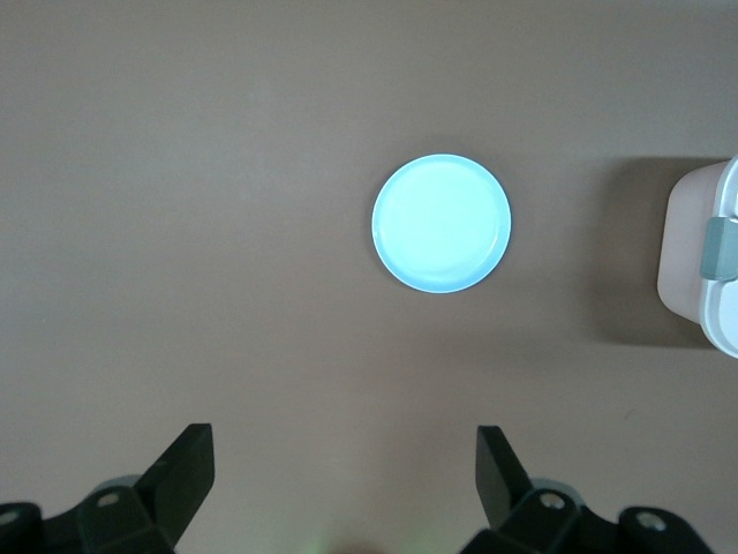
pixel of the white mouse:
can't see any white mouse
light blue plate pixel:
(x=441, y=224)
